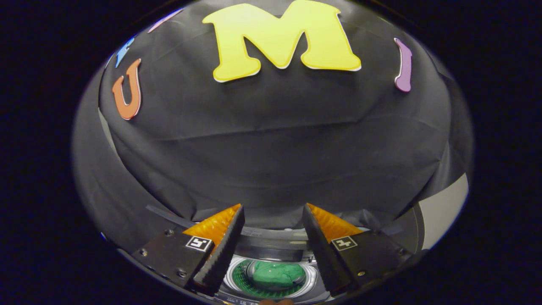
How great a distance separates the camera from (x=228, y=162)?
48.0 cm

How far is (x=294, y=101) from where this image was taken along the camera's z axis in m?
0.31

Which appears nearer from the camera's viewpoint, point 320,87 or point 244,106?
point 320,87

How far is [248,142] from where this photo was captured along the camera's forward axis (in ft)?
1.35

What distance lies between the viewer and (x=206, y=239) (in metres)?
0.07

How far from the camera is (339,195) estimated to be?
61.3 centimetres

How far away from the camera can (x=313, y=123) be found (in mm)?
357

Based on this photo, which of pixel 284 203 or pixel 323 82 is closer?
pixel 323 82

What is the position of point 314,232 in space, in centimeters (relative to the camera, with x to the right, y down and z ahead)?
(3.4, 7.6, 9.4)

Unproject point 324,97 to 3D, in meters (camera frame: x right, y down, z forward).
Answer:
(0.125, -0.165, 0.301)

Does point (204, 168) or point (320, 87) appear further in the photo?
point (204, 168)

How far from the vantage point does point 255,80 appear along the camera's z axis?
0.913 ft

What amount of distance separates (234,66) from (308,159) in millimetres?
392

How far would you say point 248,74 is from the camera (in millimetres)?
265

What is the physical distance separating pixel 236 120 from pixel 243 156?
0.15 meters

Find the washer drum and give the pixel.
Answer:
(271, 292)

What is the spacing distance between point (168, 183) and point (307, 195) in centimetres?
82.4

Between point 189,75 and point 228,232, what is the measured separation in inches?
16.42
